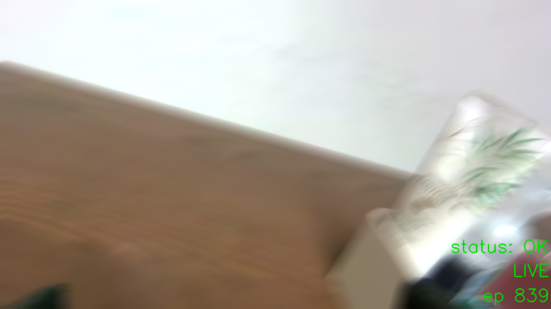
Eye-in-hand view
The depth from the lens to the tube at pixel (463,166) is 10 inches.
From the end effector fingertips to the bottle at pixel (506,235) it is 11 inches.
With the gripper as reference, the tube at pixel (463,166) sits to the right.
